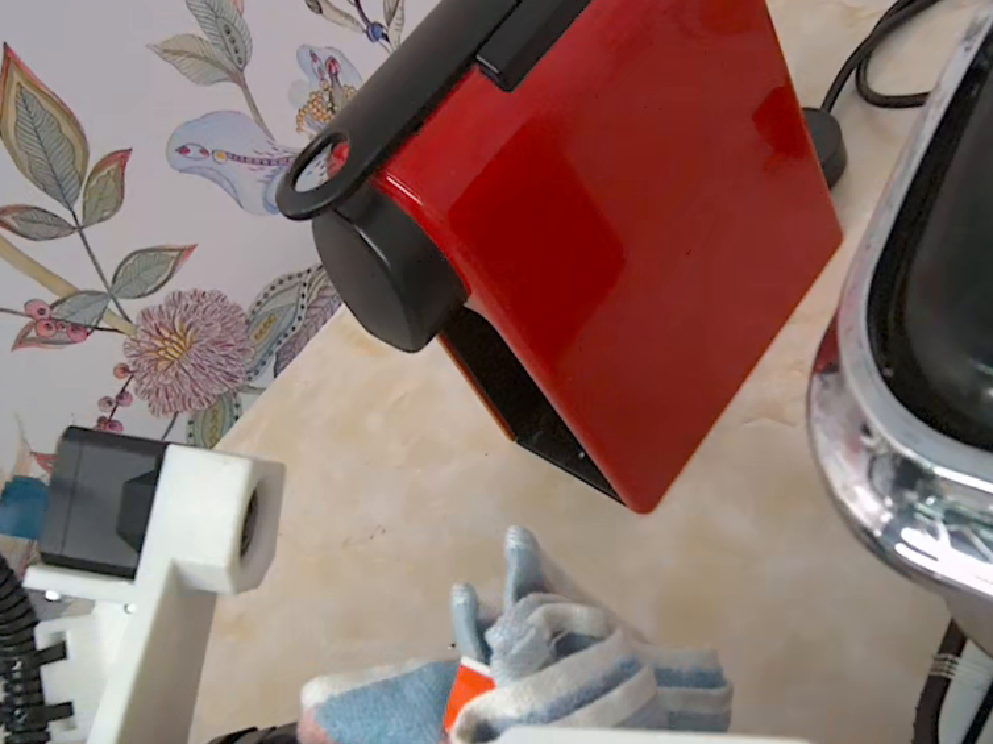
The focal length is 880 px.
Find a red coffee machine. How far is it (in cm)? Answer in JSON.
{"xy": [559, 194], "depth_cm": 33.2}
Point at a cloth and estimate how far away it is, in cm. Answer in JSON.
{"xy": [436, 705], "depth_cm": 20.1}
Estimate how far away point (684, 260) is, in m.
0.386
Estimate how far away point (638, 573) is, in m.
0.408
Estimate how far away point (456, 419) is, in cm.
51.1
